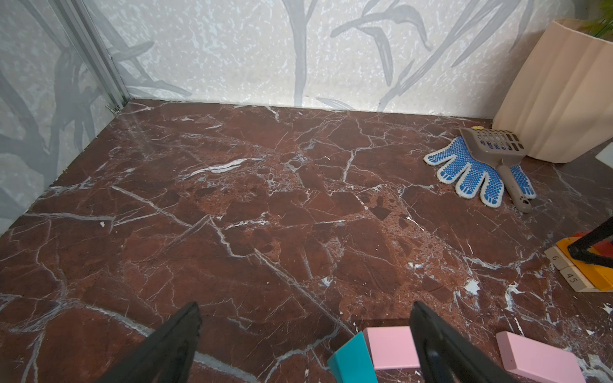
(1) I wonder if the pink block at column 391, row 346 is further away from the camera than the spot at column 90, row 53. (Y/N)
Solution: N
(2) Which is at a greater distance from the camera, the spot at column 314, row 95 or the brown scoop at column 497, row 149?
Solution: spot at column 314, row 95
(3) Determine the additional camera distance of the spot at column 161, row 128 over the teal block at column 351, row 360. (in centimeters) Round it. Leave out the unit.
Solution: 22
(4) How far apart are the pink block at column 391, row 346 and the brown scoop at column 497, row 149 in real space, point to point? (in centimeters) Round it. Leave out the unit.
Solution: 39
